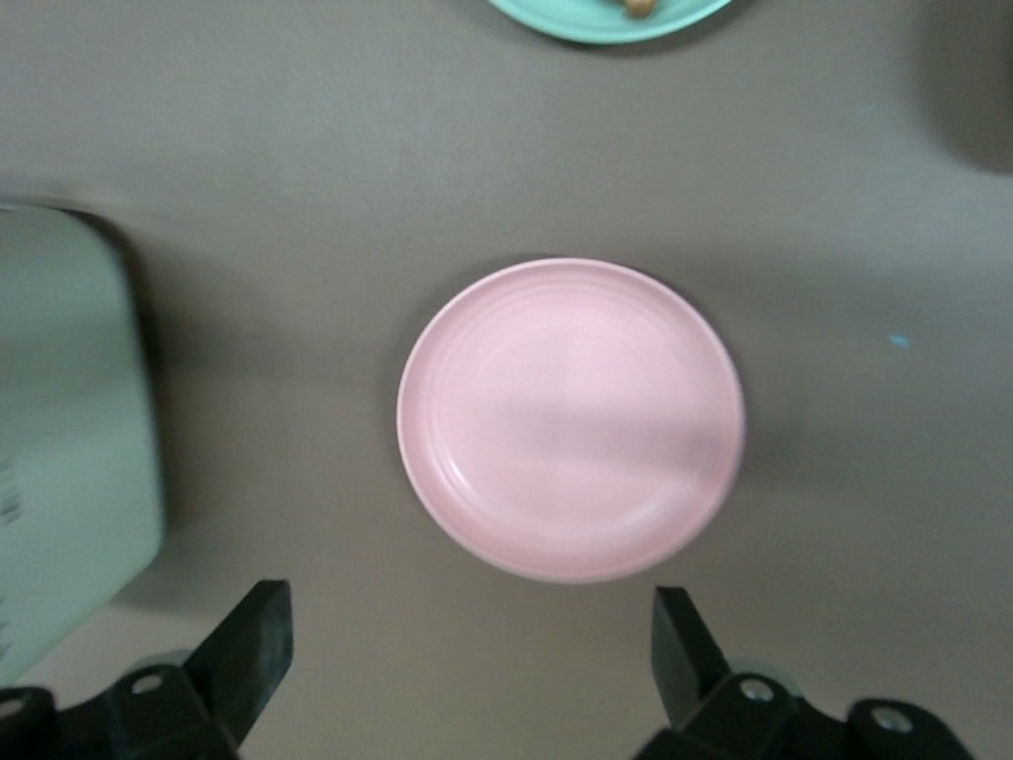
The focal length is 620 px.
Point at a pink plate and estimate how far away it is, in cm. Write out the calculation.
Position in the image: (572, 418)
Endpoints: (398, 420), (743, 420)
Size in the image = 743 - 398 = 345 px
Real size ≈ 20.4 cm
Depth = focal length × real size / size in the image = 620 × 20.4 / 345 = 36.7 cm
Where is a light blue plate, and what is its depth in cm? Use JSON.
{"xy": [589, 24], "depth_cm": 30.8}
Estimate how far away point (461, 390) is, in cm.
37.4
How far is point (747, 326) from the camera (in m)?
0.353
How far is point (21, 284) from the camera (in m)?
0.300
